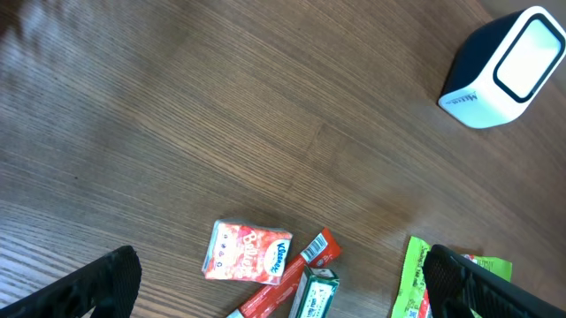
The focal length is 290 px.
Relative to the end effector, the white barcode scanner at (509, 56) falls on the right.
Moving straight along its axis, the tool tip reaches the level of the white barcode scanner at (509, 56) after 10.7 in.
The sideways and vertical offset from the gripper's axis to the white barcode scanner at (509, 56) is 10.1 in right and 1.4 in up.
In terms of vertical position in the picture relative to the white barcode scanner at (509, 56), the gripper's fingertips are further down.
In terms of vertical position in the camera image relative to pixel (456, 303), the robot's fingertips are further up.
